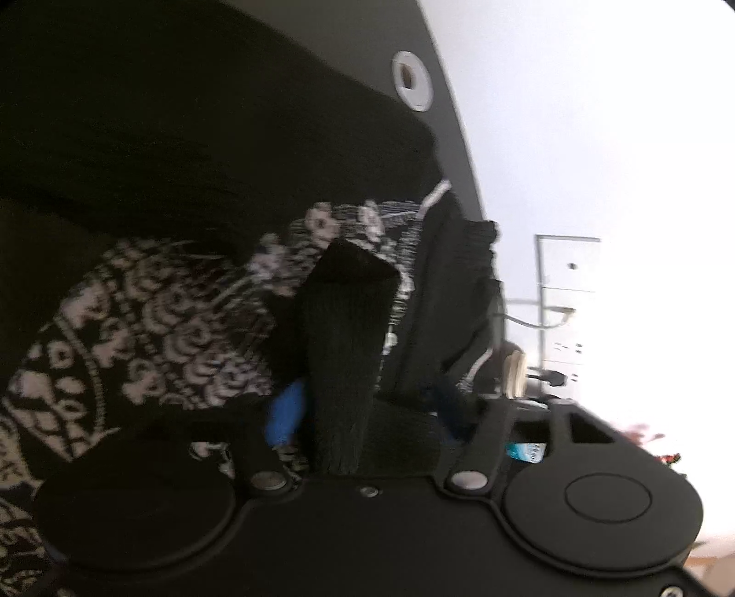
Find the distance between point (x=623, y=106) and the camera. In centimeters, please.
22.7 centimeters.
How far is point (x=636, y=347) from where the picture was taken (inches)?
16.5 inches.
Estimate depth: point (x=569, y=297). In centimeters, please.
43.3 centimeters.
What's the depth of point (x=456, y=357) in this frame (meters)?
0.343 meters.
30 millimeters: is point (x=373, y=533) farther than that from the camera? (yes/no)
Yes.
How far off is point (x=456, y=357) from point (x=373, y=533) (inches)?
12.1 inches.
